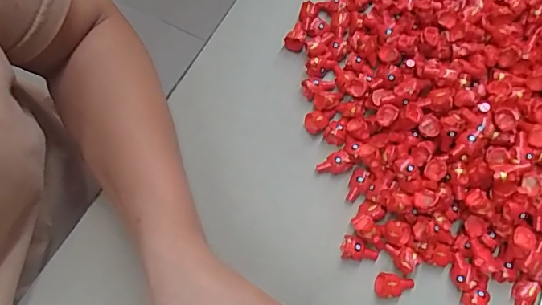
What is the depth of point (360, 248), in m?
0.327
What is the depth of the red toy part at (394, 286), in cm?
32.3
